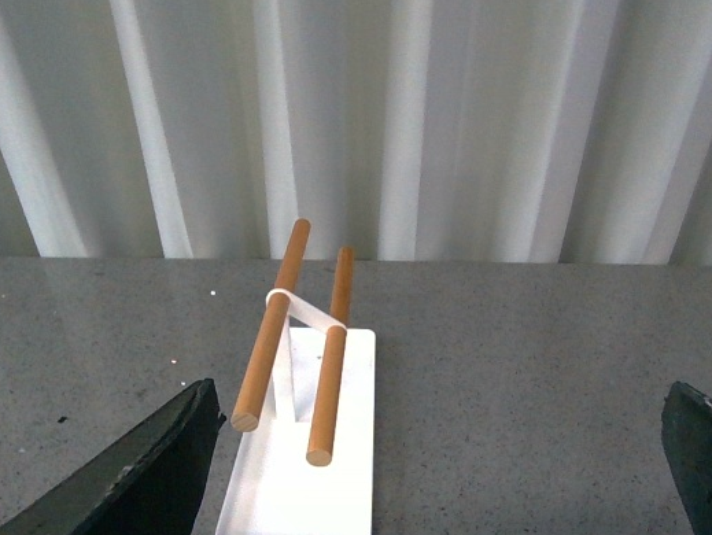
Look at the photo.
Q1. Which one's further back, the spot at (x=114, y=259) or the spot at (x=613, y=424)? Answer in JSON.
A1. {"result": "spot at (x=114, y=259)"}

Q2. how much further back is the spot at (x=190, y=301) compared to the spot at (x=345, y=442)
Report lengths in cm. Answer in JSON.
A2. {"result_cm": 19.0}

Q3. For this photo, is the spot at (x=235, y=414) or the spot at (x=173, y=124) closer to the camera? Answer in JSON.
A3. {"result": "spot at (x=235, y=414)"}

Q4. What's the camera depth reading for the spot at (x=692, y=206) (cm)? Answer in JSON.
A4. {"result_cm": 71.4}

